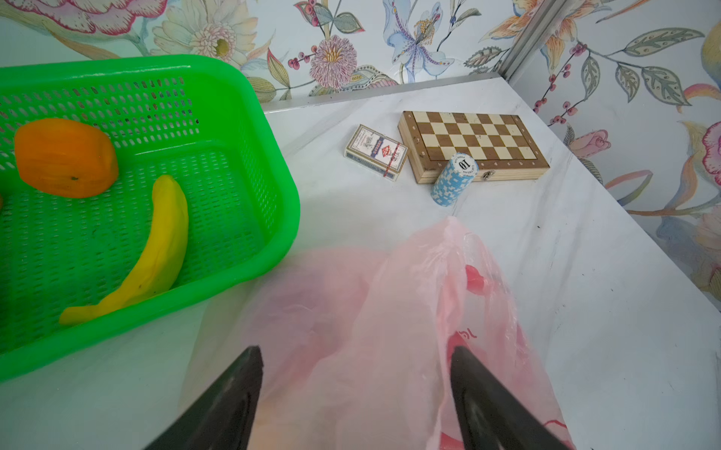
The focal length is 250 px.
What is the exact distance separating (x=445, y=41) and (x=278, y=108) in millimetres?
371

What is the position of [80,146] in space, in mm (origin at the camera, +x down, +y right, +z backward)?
(-67, -272, -248)

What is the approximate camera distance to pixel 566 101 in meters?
0.563

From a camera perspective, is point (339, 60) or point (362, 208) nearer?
point (362, 208)

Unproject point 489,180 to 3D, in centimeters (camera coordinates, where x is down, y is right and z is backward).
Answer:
(-6.0, 22.8, -43.2)

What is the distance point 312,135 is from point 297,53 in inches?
5.09

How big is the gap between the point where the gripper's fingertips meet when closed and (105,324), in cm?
17.7

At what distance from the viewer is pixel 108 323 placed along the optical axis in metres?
0.164

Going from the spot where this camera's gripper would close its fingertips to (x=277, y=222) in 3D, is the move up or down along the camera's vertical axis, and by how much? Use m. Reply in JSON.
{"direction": "up", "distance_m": 0.048}

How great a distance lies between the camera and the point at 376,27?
1.430ft

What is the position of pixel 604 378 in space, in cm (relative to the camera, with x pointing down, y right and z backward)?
(18.6, 30.7, -31.3)

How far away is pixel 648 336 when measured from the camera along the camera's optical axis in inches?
13.90

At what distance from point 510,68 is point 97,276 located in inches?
33.45

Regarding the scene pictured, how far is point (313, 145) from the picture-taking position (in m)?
0.392

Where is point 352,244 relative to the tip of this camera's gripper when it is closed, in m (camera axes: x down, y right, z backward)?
(-0.019, -0.005, -0.235)

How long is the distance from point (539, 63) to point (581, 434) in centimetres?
66.7

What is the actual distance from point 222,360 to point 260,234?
5.02 inches

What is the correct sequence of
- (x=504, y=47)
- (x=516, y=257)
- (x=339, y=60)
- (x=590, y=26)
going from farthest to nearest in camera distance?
(x=504, y=47) → (x=590, y=26) → (x=339, y=60) → (x=516, y=257)

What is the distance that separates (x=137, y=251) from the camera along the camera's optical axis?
0.271 m

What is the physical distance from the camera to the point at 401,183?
39.2cm

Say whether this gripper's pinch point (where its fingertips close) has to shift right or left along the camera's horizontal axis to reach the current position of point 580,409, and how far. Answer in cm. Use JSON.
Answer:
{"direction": "right", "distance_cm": 25.9}

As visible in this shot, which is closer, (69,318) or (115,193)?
(69,318)

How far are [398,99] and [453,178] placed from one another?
8.80 inches

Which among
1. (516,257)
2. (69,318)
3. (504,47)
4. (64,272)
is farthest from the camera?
(504,47)

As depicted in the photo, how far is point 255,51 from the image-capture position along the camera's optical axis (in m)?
0.379

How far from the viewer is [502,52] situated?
23.77 inches

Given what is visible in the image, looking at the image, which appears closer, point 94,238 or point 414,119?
point 94,238
